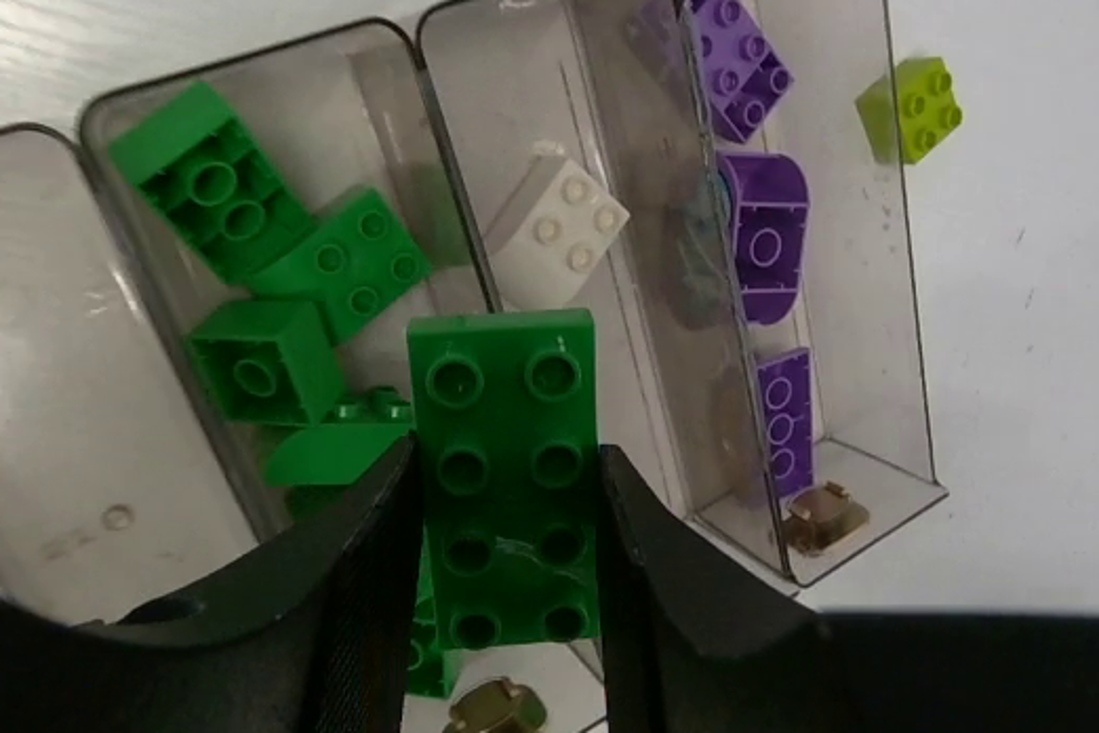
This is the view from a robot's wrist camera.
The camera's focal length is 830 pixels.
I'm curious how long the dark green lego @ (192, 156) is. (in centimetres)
5.0 centimeters
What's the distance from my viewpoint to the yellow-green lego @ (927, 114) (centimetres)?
33.6 centimeters
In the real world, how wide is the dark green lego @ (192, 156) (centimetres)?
3.0 centimeters
